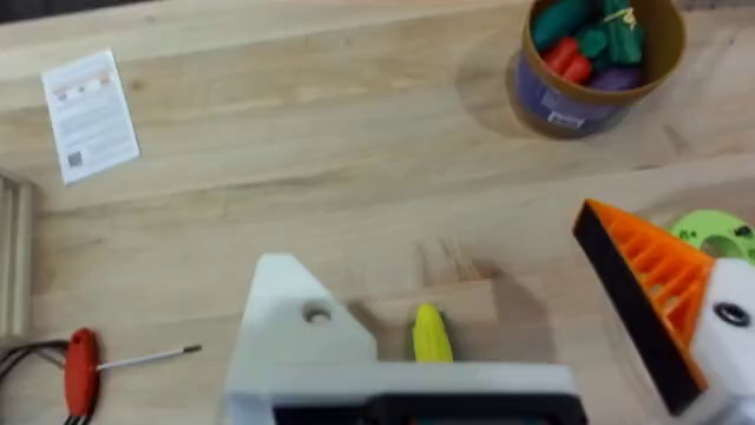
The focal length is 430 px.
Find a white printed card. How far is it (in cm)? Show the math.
Location: (91, 112)
Edges: (51, 126), (127, 106)
Size in pixels = sqrt((127 - 51)^2 + (126 - 106)^2) = 79 px
True size: about 9.9 cm
Distance from the camera = focal length * true size / size in pixels = 430 * 9.9 / 79 = 53.9 cm
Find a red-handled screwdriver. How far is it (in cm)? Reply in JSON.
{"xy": [81, 372], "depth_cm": 42.0}
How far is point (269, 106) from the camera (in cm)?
52.4
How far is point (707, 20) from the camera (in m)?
0.524
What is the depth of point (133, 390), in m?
0.420
